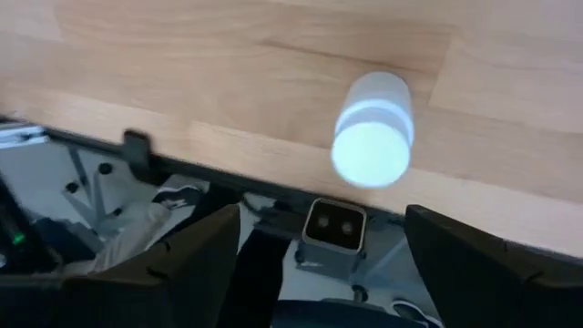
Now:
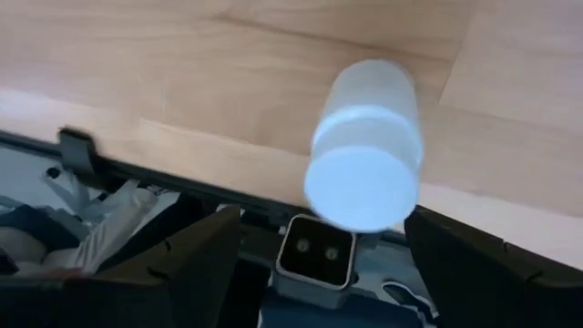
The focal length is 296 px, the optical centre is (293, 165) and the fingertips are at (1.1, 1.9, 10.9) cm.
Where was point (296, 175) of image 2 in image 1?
[319, 165]
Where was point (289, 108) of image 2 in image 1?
[314, 111]
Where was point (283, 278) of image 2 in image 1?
[308, 246]
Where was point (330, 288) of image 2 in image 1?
[346, 253]
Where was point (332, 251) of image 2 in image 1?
[347, 225]
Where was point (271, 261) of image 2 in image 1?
[298, 233]
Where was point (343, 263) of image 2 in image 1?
[357, 234]
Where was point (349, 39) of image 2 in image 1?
[360, 57]
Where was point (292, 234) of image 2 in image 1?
[314, 212]
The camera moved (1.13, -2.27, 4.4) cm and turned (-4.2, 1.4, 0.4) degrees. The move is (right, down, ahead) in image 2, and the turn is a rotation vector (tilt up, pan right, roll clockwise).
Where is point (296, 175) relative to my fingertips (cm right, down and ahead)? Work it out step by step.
Match in image 1: (319, 165)
Lens distortion: small
Without the rotation = (319, 165) rotated by (4.2, -1.4, -0.4) degrees = (312, 143)
Parallax in y = 143 - 175 = -32 px
Pixels from centre = 143 - 165 = -22 px
Depth = (focal length × move down - pixels from centre × move ahead) / parallax = (296 × (-2.27) - (-22) × 4.4) / (-32) = (-671.92 - (-96.8)) / (-32) = -575.12 / (-32) = 18.0 cm
Right of the camera = (x - centre x) × depth / focal length = (296 - 293) × 18.0 / 296 = 0.2 cm
Down from the camera = (y - centre y) × depth / focal length = (175 - 165) × 18.0 / 296 = 0.6 cm
From the fingertips = (right, down, depth) - fingertips = (0.2, 0.6, 18.0) - (1.1, 1.9, 10.9) = (-0.9, -1.3, 7.1) cm
Would the fingertips close on that exact spot? no
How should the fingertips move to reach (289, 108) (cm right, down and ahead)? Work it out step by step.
Match in image 1: (314, 111)
Lens distortion: small
Without the rotation = (314, 111) rotated by (4.2, -1.4, -0.4) degrees = (307, 88)
Parallax in y = 88 - 108 = -20 px
Pixels from centre = 88 - 165 = -77 px
Depth = (focal length × move down - pixels from centre × move ahead) / parallax = (296 × (-2.27) - (-77) × 4.4) / (-20) = (-671.92 - (-338.8)) / (-20) = -333.12 / (-20) = 16.7 cm
Right of the camera = (x - centre x) × depth / focal length = (289 - 293) × 16.7 / 296 = -0.2 cm
Down from the camera = (y - centre y) × depth / focal length = (108 - 165) × 16.7 / 296 = -3.2 cm
From the fingertips = (right, down, depth) - fingertips = (-0.2, -3.2, 16.7) - (1.1, 1.9, 10.9) = (-1.3, -5.1, 5.8) cm
Would the fingertips close on that exact spot? no
